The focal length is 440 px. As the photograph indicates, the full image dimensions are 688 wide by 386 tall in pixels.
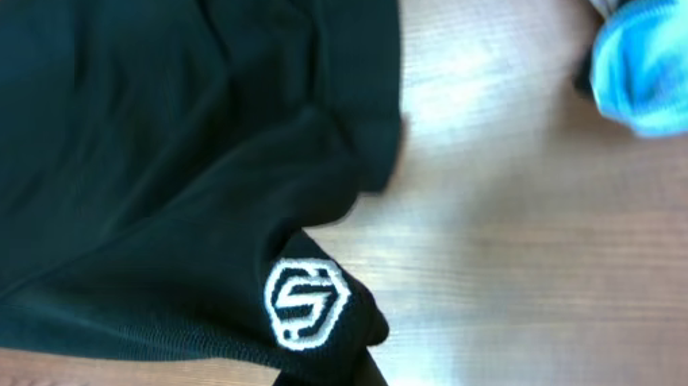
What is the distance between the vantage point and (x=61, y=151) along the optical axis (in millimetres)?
426

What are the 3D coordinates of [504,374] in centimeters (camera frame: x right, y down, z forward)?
(13.0, 14.8, 35.6)

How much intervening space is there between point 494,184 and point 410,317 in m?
0.131

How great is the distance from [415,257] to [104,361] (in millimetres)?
365

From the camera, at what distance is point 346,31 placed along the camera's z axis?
13.61 inches

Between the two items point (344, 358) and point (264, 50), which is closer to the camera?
point (344, 358)

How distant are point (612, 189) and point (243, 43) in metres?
0.304

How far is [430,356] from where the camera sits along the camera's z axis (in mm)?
371

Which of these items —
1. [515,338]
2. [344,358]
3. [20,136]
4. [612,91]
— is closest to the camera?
[344,358]

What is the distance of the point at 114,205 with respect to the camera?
40.1 cm

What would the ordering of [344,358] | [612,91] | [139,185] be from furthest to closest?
1. [139,185]
2. [612,91]
3. [344,358]

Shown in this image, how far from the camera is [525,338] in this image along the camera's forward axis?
34.8 cm

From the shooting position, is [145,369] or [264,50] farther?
[145,369]

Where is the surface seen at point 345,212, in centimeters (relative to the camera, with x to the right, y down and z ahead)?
(0.1, 1.7, 37.2)

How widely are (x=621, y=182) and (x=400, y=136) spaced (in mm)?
161

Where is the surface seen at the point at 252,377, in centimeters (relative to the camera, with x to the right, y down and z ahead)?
(-9.0, 18.0, 42.1)

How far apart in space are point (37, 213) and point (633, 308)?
541 mm

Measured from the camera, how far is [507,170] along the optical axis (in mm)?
336

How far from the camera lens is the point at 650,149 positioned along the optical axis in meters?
0.310

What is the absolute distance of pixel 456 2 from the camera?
32.9 centimetres

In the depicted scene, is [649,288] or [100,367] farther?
[100,367]

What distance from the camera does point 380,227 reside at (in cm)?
36.8

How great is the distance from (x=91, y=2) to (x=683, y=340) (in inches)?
22.08
